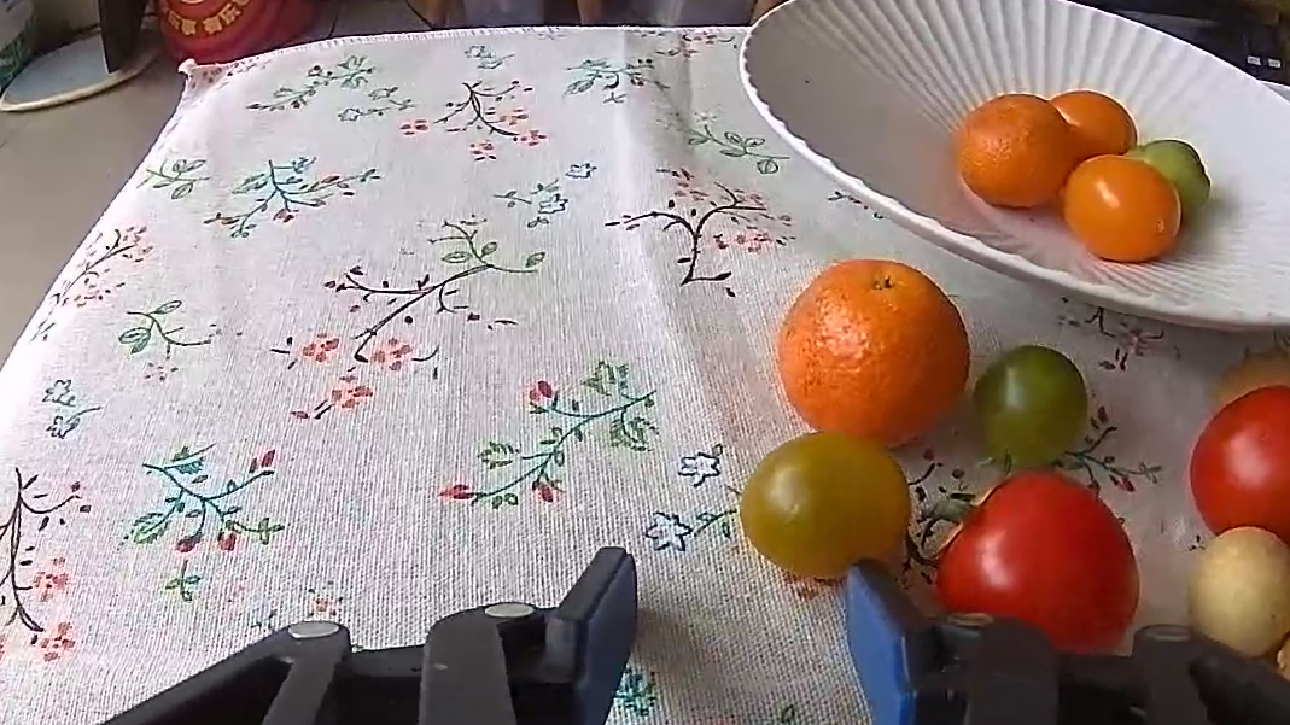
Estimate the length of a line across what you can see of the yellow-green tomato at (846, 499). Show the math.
Actual size ≈ 3.1 cm
Edge pixels: (742, 530), (907, 482)
Apparent size = sqrt((907 - 742)^2 + (530 - 482)^2) = 172 px
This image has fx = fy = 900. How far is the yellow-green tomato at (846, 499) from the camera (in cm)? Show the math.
Distance = focal length * actual size / apparent size = 900 * 3.1 / 172 = 16.2 cm
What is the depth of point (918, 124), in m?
0.281
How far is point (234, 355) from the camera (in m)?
0.199
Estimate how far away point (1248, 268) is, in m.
0.223
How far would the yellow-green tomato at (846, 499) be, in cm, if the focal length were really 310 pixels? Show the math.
Distance = focal length * actual size / apparent size = 310 * 3.1 / 172 = 5.6 cm
